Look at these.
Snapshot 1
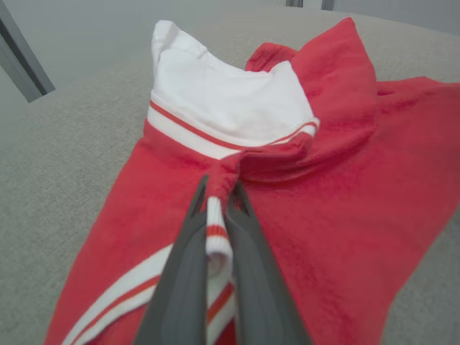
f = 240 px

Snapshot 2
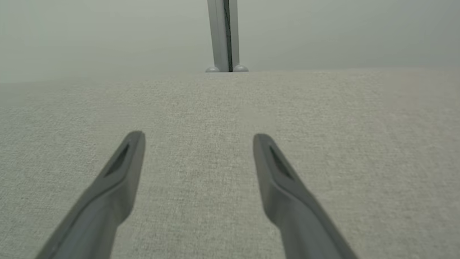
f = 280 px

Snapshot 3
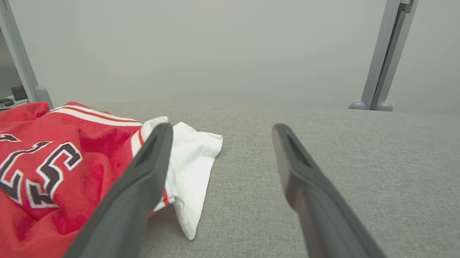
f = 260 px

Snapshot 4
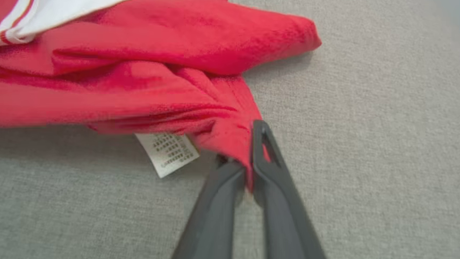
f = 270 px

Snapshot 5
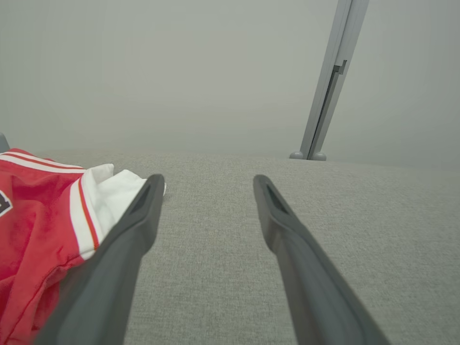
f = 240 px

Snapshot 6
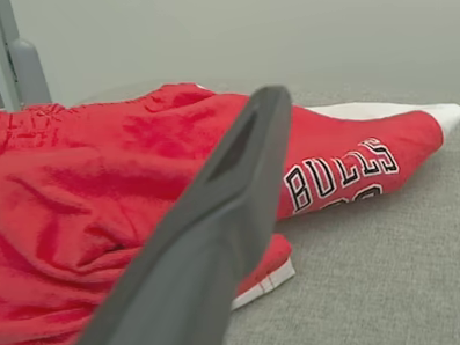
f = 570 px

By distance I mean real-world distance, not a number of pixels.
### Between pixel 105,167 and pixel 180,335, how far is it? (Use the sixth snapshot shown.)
About 0.210 metres

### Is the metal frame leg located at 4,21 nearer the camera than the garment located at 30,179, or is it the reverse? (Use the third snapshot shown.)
The garment

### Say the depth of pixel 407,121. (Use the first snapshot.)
About 0.160 metres

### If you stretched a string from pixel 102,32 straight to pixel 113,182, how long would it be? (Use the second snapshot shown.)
About 0.701 metres

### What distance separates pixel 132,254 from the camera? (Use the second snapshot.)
About 0.169 metres

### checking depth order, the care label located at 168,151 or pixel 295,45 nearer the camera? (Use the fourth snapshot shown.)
The care label located at 168,151

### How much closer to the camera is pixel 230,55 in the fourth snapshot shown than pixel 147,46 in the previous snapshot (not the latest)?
0.405 metres

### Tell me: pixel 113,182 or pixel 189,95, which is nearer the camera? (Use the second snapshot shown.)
Pixel 113,182

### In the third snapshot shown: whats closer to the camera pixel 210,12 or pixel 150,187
Pixel 150,187

